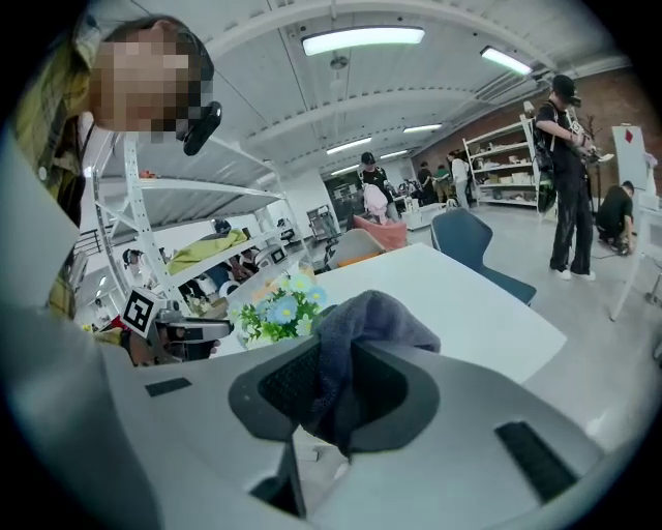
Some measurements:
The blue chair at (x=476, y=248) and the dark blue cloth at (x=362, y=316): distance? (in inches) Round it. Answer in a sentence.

From the blue chair at (x=476, y=248) to the dark blue cloth at (x=362, y=316) it is 40 in.

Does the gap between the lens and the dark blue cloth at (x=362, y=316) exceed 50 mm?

yep

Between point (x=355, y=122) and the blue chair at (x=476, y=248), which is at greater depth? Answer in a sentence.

Of point (x=355, y=122) and the blue chair at (x=476, y=248), the one farther from the camera is point (x=355, y=122).

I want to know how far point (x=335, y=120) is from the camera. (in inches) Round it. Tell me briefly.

The depth of point (x=335, y=120) is 106 in.

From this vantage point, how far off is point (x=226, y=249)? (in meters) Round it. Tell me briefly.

From the lens, point (x=226, y=249) is about 0.85 m away.

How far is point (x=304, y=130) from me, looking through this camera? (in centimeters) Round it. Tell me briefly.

The camera sees point (x=304, y=130) at a depth of 286 cm.

